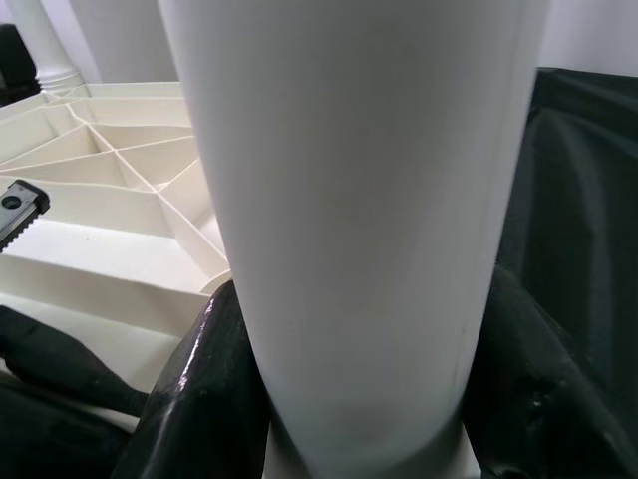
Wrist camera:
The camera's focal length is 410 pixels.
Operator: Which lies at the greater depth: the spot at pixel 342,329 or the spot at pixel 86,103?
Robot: The spot at pixel 86,103
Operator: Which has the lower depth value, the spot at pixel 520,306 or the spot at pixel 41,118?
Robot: The spot at pixel 520,306
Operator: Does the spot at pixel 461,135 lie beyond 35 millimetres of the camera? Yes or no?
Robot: Yes
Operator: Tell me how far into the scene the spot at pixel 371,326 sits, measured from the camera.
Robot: 51 millimetres
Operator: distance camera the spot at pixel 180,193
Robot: 305 millimetres
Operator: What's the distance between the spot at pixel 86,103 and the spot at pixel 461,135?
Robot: 528 millimetres
